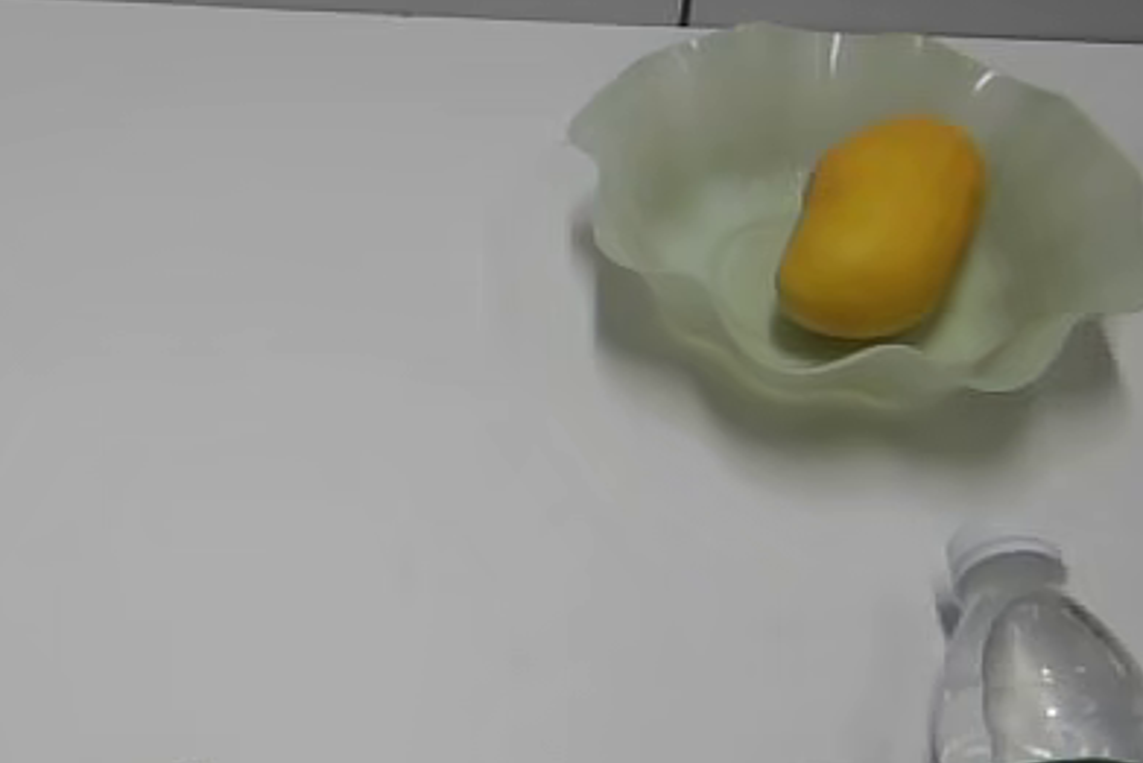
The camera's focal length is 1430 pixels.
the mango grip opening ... 0.06 m
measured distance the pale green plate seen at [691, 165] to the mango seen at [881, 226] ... 0.10 m
